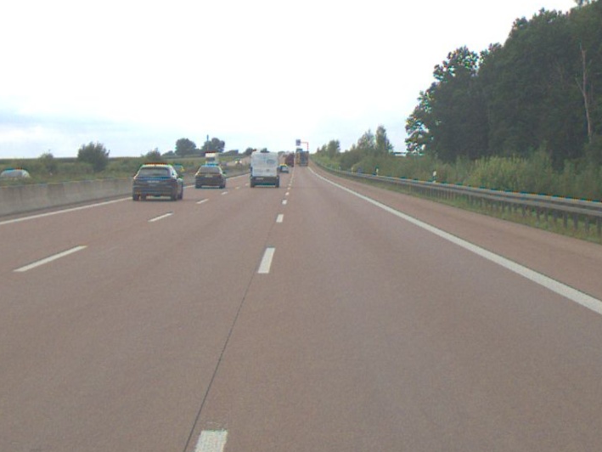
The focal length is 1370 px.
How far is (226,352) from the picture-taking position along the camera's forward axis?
1148 cm

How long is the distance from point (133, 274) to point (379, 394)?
412 inches

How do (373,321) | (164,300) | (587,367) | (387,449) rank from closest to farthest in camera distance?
(387,449), (587,367), (373,321), (164,300)

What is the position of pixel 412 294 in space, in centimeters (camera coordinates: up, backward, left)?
(-79, -1656, -134)

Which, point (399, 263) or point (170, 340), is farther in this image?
point (399, 263)

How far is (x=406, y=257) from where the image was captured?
23.3 m

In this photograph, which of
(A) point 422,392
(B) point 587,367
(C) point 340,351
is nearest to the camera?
(A) point 422,392

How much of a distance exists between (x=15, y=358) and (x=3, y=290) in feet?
19.8

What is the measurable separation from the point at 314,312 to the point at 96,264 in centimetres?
741

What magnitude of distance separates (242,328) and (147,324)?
0.97 m

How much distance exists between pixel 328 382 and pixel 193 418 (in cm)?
161

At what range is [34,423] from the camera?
8.30 metres

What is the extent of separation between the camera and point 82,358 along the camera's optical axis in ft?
36.1

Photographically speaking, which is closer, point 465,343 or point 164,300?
point 465,343

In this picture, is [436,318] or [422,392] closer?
[422,392]

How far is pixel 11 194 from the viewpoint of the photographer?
139ft

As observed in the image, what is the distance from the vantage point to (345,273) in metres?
19.7

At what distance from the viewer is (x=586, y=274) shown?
19.6 metres

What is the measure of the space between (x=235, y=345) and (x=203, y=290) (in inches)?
203

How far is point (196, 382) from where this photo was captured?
32.5 ft

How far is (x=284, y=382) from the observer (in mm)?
9838

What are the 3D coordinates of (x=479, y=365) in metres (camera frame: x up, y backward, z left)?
(-1.03, -10.62, -1.38)

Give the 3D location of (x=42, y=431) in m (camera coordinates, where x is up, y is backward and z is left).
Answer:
(-1.12, -8.00, 1.48)
